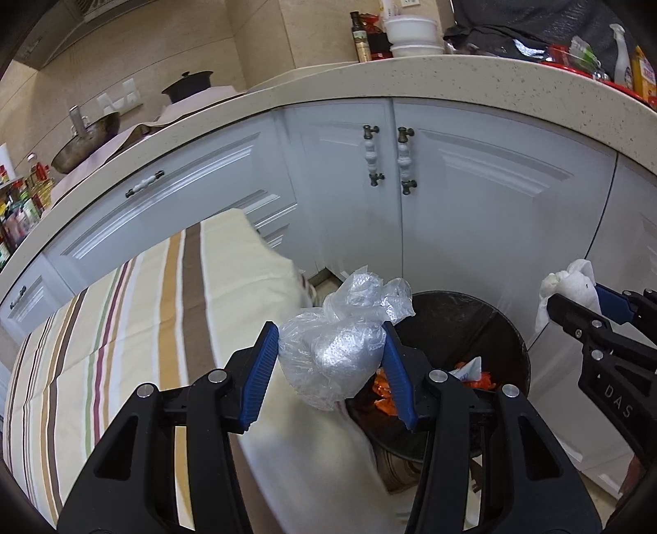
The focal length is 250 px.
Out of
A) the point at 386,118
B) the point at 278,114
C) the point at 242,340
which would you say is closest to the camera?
the point at 242,340

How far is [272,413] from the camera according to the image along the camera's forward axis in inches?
5.39

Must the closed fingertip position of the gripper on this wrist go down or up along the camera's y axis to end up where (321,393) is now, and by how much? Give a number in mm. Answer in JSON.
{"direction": "down", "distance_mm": 21}

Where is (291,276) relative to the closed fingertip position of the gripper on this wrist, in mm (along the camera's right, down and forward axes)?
(-37, -24, 116)

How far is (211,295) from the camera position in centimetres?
23.1

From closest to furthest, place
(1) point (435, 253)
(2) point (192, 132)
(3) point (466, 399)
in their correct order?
(3) point (466, 399)
(1) point (435, 253)
(2) point (192, 132)

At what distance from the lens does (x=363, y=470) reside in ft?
0.340

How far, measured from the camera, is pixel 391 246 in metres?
0.563

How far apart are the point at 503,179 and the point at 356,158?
307 millimetres

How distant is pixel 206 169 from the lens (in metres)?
0.575

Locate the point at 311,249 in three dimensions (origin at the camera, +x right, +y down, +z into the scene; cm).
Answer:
(-6.9, -5.9, 93.0)

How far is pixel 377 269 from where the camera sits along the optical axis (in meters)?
0.678

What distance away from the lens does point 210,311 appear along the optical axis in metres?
0.215

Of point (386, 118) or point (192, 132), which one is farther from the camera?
point (192, 132)

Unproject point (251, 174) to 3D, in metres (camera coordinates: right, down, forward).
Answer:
(-0.221, -0.258, 0.660)

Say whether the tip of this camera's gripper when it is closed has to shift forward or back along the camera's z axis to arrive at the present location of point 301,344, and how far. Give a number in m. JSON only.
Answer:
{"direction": "back", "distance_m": 0.026}

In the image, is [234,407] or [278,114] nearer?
[234,407]

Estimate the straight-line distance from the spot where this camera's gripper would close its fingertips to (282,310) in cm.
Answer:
8.1

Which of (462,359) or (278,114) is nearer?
(462,359)

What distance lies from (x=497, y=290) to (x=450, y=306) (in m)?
0.091

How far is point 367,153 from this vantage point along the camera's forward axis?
1.351ft

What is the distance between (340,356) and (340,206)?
59.0 cm

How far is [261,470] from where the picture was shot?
10.7cm

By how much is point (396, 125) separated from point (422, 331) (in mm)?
350

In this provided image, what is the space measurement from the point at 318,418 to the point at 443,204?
365 millimetres

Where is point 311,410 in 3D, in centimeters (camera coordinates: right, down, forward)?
(-1.1, 8.7, 13.5)

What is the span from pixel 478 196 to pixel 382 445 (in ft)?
1.163
